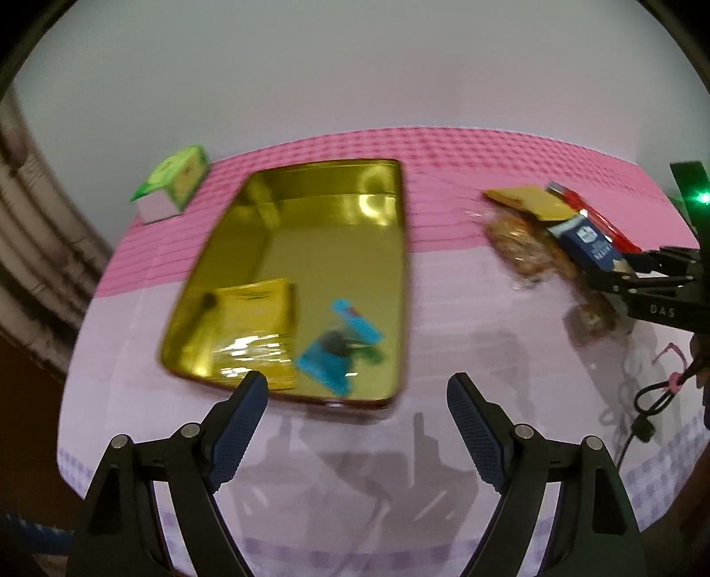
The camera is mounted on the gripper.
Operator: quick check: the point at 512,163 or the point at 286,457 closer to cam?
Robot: the point at 286,457
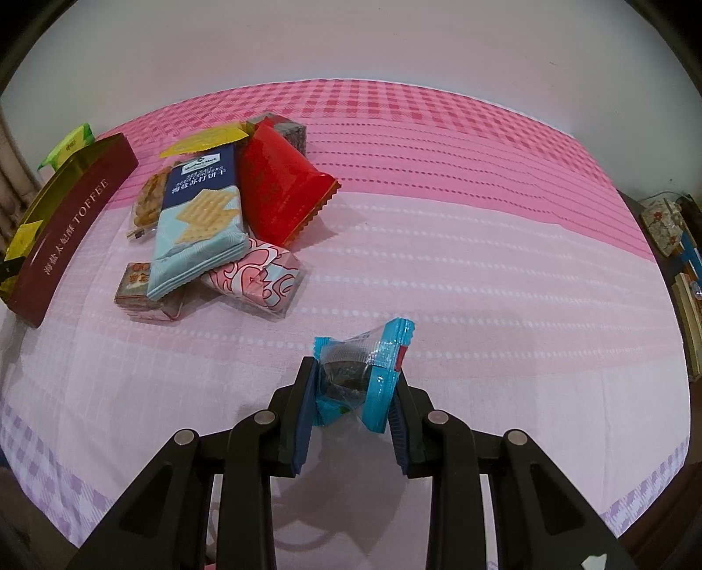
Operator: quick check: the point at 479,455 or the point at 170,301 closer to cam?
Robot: the point at 479,455
